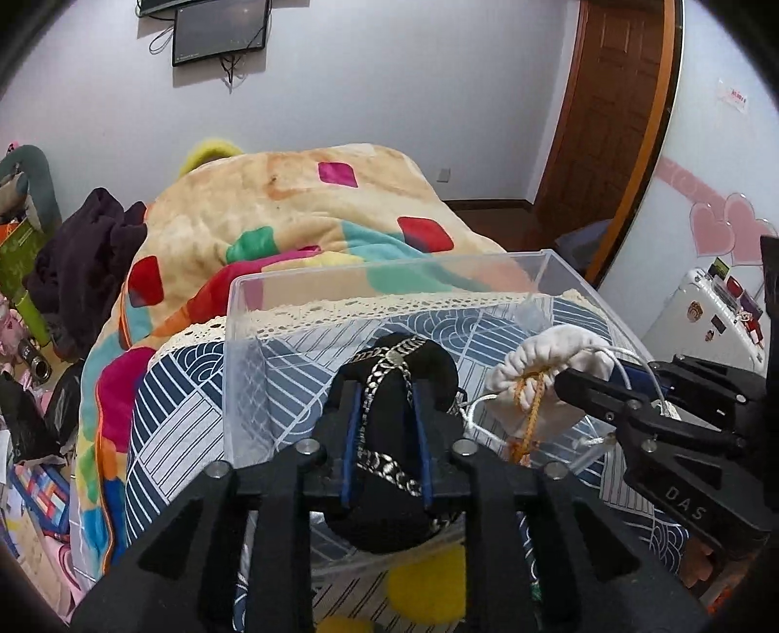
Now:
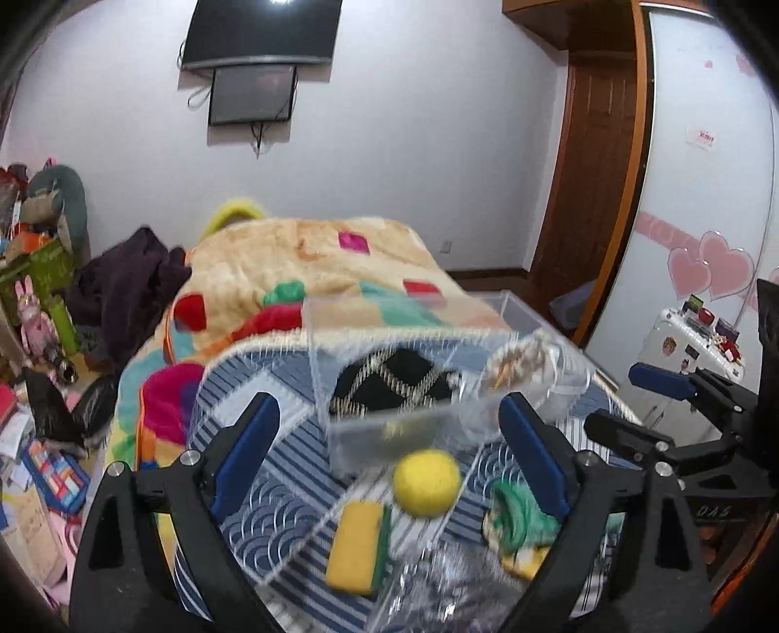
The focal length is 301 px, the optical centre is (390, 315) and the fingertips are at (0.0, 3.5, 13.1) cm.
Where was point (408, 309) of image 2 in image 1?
[405, 263]
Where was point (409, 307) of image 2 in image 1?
[407, 260]
